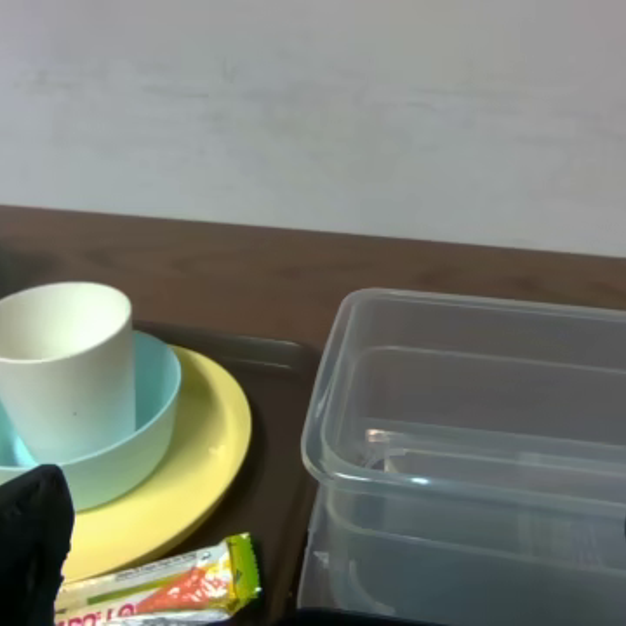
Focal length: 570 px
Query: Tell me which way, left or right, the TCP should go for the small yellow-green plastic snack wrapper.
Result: left
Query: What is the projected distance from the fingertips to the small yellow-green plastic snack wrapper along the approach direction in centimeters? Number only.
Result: 9.6
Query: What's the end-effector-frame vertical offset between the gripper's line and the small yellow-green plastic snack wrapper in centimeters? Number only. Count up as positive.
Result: -13.7
